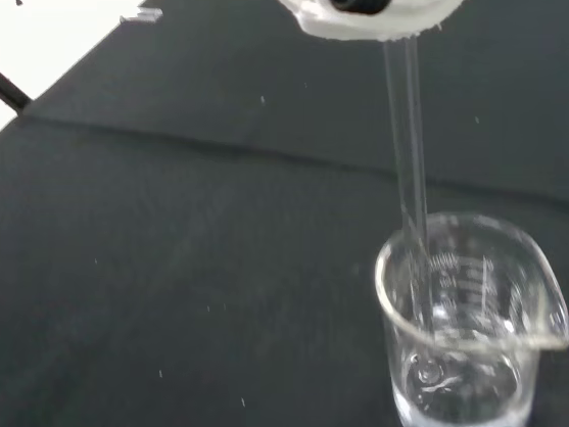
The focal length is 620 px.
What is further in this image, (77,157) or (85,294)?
(77,157)

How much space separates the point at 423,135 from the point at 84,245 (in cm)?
25.7

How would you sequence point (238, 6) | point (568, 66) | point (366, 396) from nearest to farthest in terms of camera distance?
point (366, 396) → point (568, 66) → point (238, 6)

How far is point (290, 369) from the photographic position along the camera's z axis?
342 millimetres

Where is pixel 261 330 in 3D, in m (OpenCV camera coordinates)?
(-0.014, 0.068, 0.364)

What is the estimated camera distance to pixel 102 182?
1.601 feet

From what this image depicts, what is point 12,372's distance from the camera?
1.227 feet

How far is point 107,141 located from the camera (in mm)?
526

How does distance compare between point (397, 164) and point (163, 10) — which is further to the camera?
point (163, 10)

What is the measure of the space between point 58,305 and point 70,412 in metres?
0.080

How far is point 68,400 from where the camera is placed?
13.89 inches

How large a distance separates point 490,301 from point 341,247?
12.5 centimetres

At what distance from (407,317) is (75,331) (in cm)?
21.3

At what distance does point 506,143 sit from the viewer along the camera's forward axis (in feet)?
1.443

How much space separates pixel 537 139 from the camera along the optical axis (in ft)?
1.437

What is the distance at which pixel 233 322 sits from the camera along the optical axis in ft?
1.218

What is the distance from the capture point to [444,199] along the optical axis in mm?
412

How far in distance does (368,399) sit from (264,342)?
0.227ft

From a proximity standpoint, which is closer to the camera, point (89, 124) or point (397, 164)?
point (397, 164)

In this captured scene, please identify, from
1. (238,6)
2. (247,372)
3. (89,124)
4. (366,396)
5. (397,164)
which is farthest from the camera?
(238,6)

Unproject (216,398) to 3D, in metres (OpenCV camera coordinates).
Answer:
(-0.037, 0.100, 0.337)

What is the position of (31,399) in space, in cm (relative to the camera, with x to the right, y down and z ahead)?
(-14.3, 10.5, 35.8)

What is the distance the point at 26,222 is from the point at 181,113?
0.504ft
